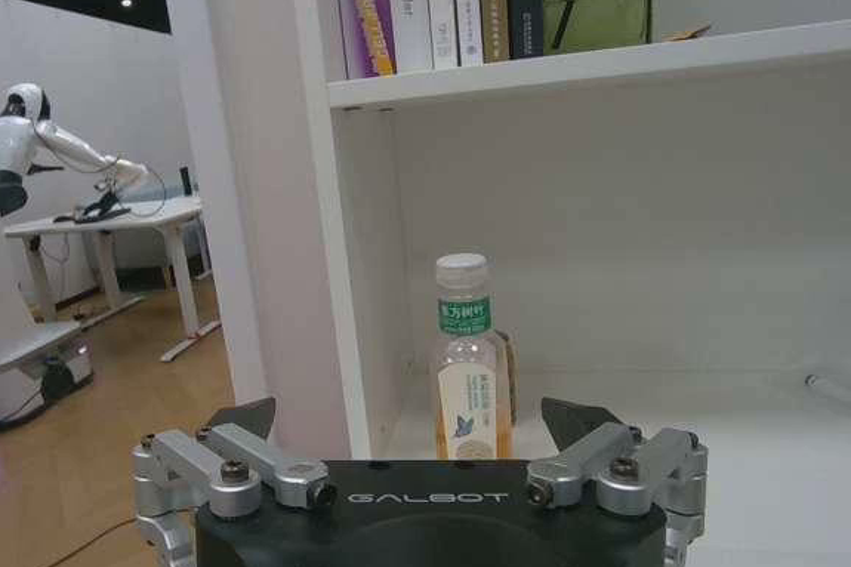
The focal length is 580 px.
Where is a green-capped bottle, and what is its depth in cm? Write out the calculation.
Pixel: (468, 363)
Endpoints: (431, 360), (505, 353)
Size in the image = √((505 - 431)² + (360 - 353)²) = 74 px
True size ≈ 5.9 cm
Depth = focal length × true size / size in the image = 580 × 5.9 / 74 = 46.2 cm
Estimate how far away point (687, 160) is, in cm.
61.2
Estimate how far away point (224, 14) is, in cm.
68.5
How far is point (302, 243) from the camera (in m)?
0.742
